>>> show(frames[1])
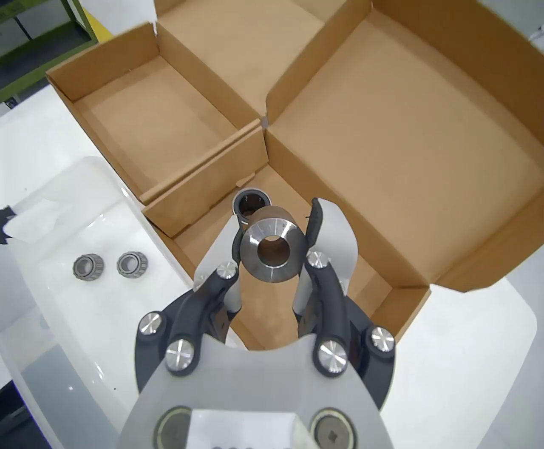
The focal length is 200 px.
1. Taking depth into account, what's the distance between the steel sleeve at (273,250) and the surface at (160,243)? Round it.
In the real scene, the steel sleeve at (273,250) and the surface at (160,243) are separated by 15 cm, point to point.
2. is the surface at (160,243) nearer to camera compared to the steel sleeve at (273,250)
No
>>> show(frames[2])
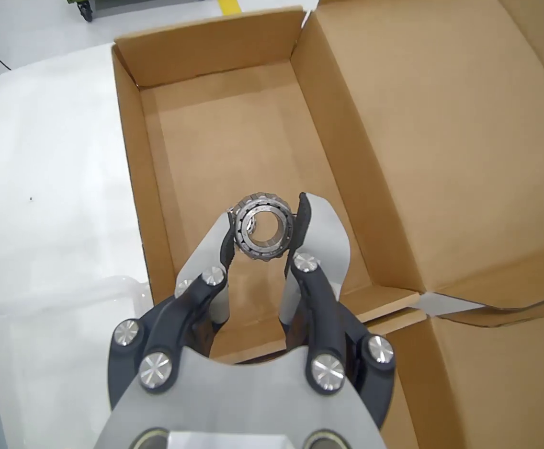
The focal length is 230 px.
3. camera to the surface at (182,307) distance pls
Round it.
The distance between the lens and the surface at (182,307) is 8 cm.
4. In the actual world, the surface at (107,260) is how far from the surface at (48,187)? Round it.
Going straight from the surface at (107,260) to the surface at (48,187) covers 11 cm.
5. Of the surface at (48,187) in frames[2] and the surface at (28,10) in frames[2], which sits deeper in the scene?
Seen from the camera, of the surface at (48,187) in frames[2] and the surface at (28,10) in frames[2] the further one is the surface at (28,10) in frames[2].
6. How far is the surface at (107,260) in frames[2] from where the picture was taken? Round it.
The z-distance from the camera to the surface at (107,260) in frames[2] is 23 cm.
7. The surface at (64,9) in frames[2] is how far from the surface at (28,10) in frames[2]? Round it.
The real-world distance between the surface at (28,10) in frames[2] and the surface at (64,9) in frames[2] is approximately 20 cm.
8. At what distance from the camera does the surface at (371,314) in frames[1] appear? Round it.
The estimated depth of the surface at (371,314) in frames[1] from the camera is 29 cm.
